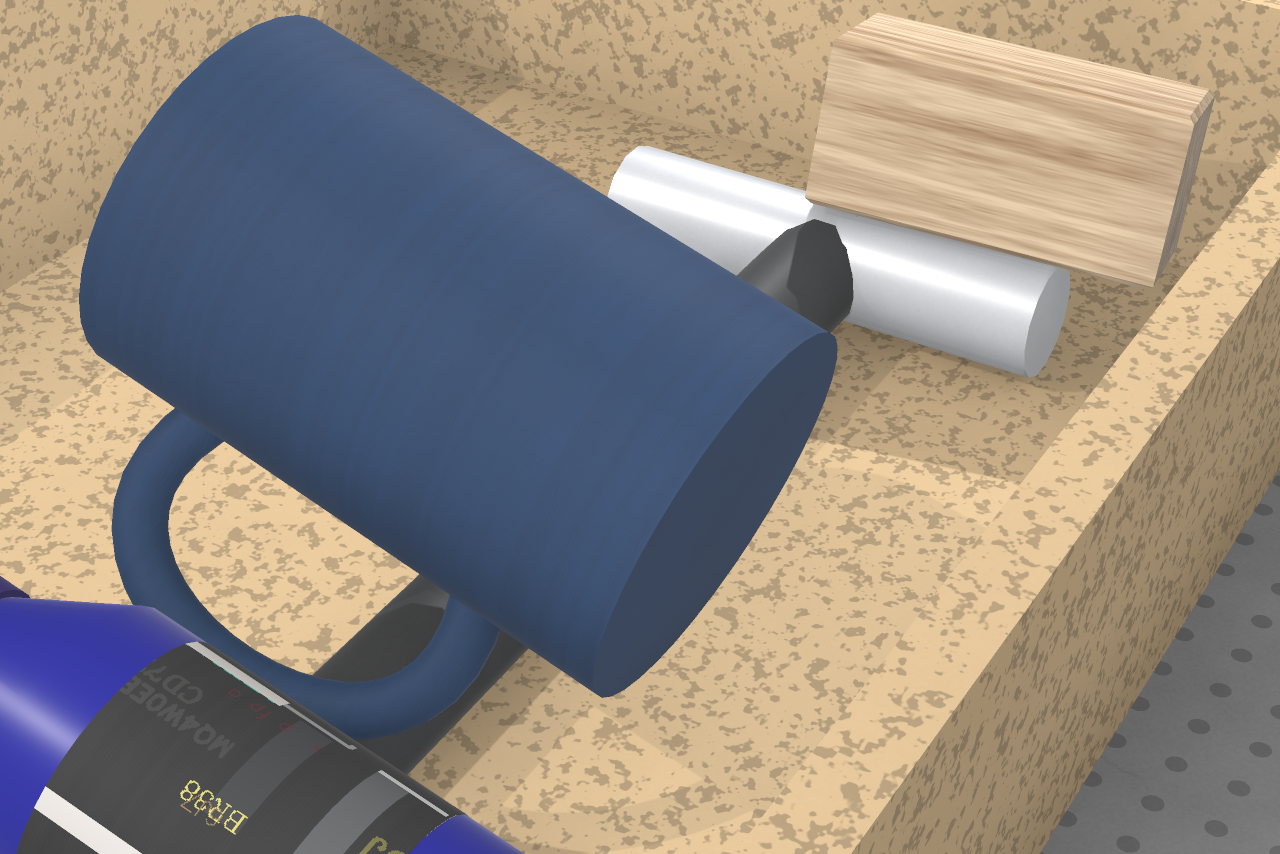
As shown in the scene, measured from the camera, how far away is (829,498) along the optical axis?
488 mm

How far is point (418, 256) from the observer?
0.360 m

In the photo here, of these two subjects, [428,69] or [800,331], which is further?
[428,69]

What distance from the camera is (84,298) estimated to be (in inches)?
15.06

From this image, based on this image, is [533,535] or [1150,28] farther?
[1150,28]

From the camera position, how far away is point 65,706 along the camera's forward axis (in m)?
0.336

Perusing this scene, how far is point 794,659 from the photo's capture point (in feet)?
1.461

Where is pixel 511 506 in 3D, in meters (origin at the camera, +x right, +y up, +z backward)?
(-0.020, -0.012, -0.354)

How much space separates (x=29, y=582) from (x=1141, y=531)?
0.221 m

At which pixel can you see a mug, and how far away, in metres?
(436,367), 0.356 metres

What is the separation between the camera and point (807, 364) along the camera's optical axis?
373mm

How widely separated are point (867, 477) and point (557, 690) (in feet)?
0.312

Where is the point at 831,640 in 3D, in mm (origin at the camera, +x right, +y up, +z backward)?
(38, -42, -450)

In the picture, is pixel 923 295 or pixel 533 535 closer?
pixel 533 535

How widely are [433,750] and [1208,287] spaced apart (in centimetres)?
16.7

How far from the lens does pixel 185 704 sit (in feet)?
1.112

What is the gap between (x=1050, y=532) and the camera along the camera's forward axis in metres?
0.362

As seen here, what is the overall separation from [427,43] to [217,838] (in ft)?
1.228
